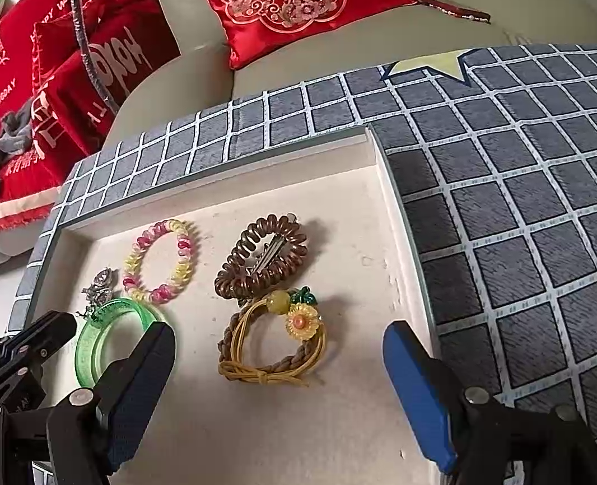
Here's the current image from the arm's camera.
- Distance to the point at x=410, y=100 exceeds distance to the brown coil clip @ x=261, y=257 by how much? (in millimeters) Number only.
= 59
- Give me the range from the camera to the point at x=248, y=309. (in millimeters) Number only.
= 187
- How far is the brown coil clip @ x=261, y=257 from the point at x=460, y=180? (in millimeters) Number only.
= 135
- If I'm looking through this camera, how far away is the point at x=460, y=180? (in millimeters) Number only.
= 203
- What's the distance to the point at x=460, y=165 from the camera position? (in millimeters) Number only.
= 210
